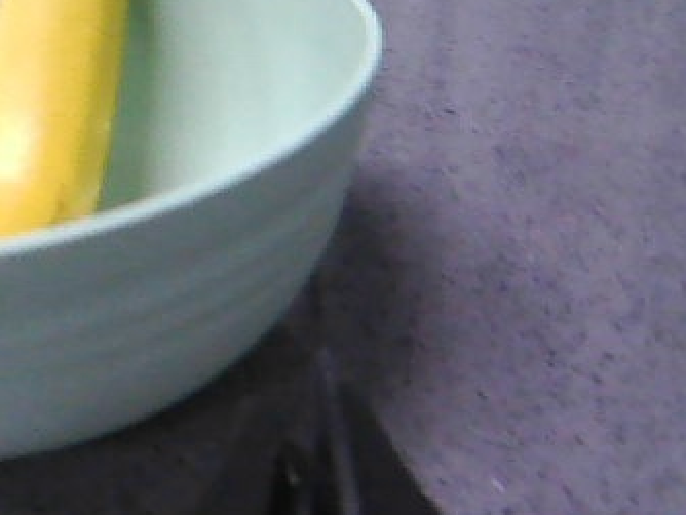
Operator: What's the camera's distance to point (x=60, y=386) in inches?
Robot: Around 8.3 inches.
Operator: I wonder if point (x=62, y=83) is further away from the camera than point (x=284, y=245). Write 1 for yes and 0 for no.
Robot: 1
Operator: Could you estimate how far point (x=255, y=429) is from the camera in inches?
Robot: About 4.2 inches.
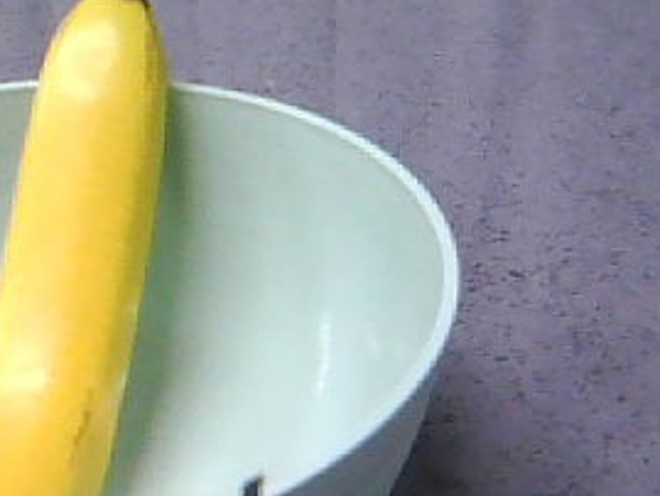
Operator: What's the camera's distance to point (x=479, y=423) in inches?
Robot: Around 14.9 inches.
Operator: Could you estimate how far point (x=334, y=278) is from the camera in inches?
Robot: About 13.4 inches.
